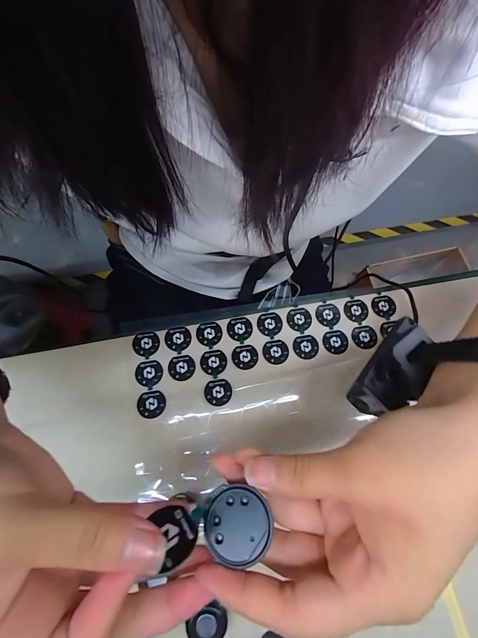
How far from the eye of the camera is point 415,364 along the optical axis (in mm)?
169

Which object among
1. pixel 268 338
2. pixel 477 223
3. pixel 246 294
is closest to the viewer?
pixel 268 338

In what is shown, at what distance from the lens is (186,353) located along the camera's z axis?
265mm

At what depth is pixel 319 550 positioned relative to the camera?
0.390 feet

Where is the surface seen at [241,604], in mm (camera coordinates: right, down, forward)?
(1, 105, 103)

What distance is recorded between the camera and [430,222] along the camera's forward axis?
1.28m

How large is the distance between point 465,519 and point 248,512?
0.256ft

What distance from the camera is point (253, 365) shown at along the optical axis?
26.3 centimetres

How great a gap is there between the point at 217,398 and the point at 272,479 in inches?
5.18

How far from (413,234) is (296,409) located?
132.6 centimetres

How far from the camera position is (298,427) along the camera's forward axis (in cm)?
25.4

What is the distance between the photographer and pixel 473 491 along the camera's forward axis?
9.5cm

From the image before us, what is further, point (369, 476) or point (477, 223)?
point (477, 223)

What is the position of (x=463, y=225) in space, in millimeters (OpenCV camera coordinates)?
(950, -392, 1242)

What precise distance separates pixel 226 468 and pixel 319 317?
0.596ft

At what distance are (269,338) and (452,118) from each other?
0.19 m

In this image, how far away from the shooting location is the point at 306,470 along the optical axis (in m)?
0.12

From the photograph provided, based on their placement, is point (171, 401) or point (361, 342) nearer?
point (171, 401)

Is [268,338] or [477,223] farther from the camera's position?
[477,223]

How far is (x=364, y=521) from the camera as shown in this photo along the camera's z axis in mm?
104

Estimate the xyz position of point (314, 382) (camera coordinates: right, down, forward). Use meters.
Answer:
(0.069, 0.058, 0.263)

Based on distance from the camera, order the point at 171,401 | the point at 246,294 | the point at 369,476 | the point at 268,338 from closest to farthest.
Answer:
1. the point at 369,476
2. the point at 171,401
3. the point at 268,338
4. the point at 246,294

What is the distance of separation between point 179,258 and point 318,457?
0.27 meters
